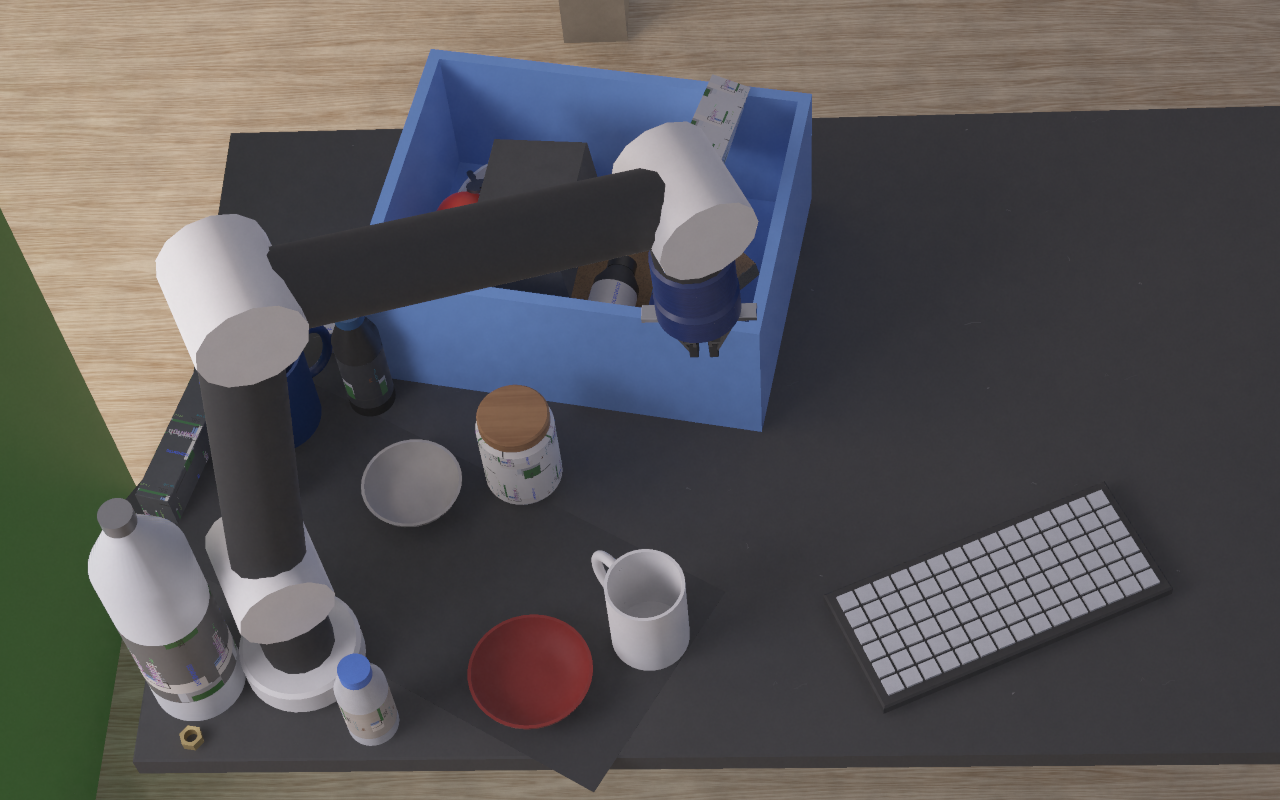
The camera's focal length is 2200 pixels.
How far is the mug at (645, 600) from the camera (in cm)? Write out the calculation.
True span ≈ 11.5 cm
Edge pixels: (633, 551), (663, 667)
Apparent span = sqrt((663 - 633)^2 + (667 - 551)^2) = 120 px
Distance from the camera = focal length * true span / apparent span = 2200 * 11.5 / 120 = 210.8 cm
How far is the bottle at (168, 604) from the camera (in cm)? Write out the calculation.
True span ≈ 8.4 cm
Edge pixels: (118, 629), (207, 585)
Apparent span = sqrt((207 - 118)^2 + (629 - 585)^2) = 99 px
Distance from the camera = focal length * true span / apparent span = 2200 * 8.4 / 99 = 186.7 cm
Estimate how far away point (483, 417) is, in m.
2.097
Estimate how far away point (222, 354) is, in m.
1.610
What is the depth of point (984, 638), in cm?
204.2
